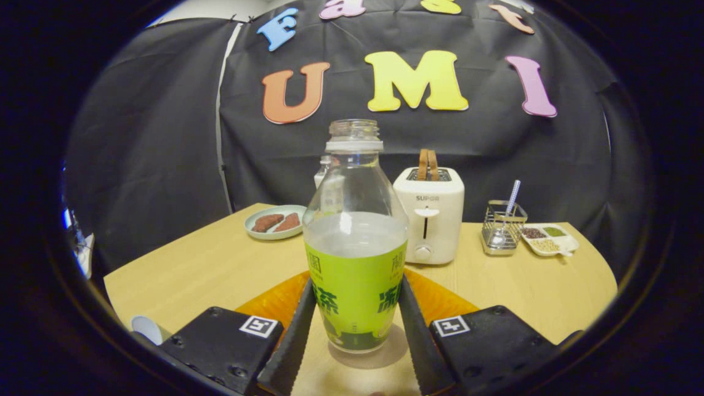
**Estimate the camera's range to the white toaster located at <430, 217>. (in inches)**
11.8in

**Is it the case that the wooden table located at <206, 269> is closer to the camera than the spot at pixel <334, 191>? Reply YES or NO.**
NO

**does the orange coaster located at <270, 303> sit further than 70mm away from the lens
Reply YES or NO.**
YES

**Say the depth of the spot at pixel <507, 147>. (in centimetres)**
46.7cm

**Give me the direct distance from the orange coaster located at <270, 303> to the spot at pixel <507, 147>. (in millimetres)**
705mm

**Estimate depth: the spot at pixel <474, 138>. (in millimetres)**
500mm

